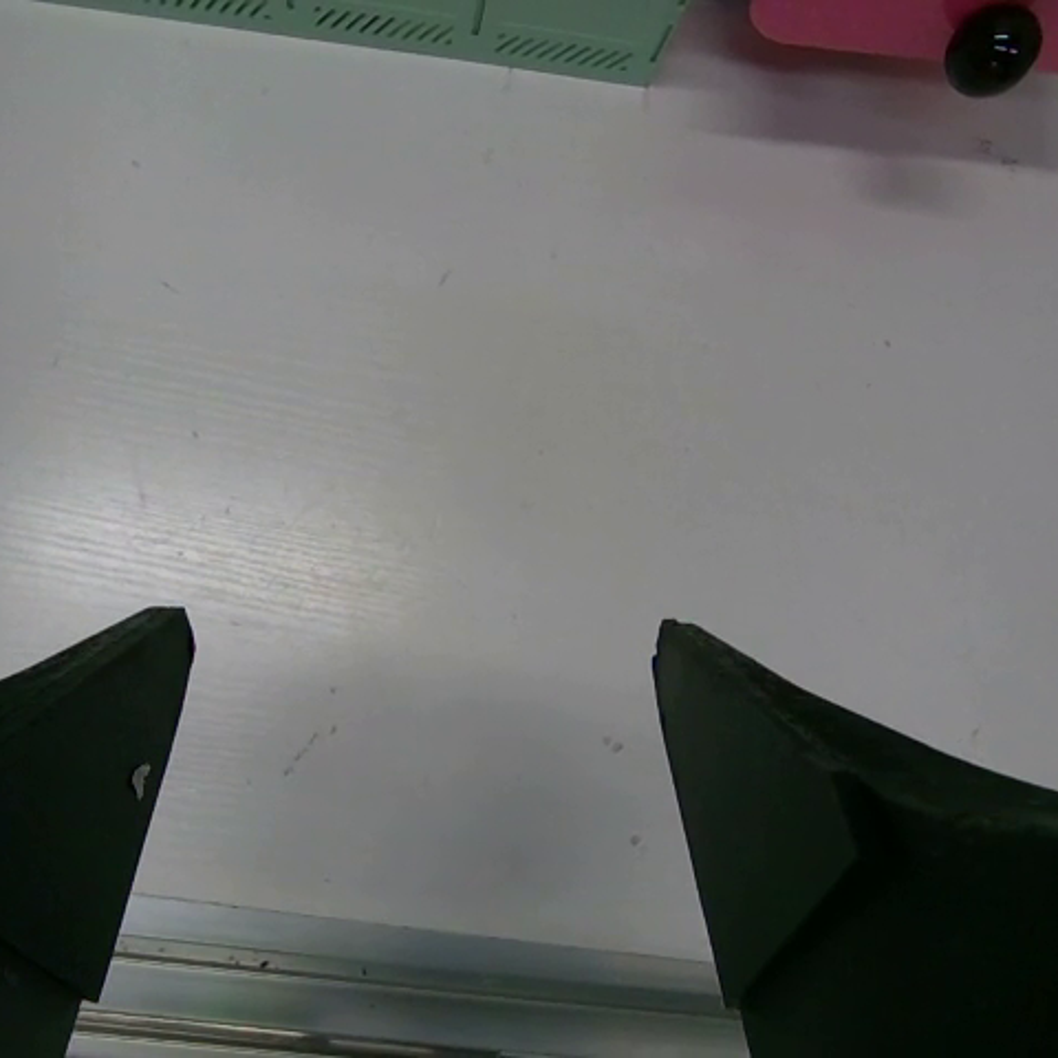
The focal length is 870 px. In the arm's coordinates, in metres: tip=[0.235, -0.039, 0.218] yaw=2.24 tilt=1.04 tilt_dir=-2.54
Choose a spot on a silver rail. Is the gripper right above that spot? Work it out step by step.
Silver rail: at (408, 970)
Spot straight below the gripper: (374, 653)
Offset right in the picture ≈ 0.016 m
Offset up in the picture ≈ -0.125 m
Picture right, in the arm's axes = (cos(yaw), sin(yaw)) = (cos(2.24), sin(2.24)) = (-0.620, 0.784)
Picture up, in the arm's axes = (-sin(yaw), cos(yaw)) = (-0.784, -0.620)
Move = offset right * picture right + offset up * picture up = 0.016 * (-0.620, 0.784) + (-0.125) * (-0.784, -0.620) = (0.088, 0.090) m
Target = tip + move = (0.235, -0.039) + (0.088, 0.090) = (0.323, 0.051) m
Distance to move = sqrt(0.088^2 + 0.090^2) = 0.126 m
Lined up (within 0.02 m)? 0.126 >= 0.02, so no
